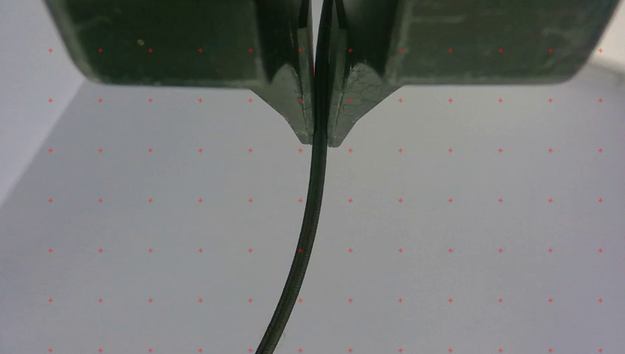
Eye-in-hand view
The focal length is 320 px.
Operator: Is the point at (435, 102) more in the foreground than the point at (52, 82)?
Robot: No.
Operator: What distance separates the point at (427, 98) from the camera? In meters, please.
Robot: 0.663 m.
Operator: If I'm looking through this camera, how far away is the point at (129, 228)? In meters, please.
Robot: 0.490 m.
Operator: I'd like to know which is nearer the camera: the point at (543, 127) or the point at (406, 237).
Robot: The point at (406, 237).
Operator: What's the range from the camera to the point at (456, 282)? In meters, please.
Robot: 0.526 m.
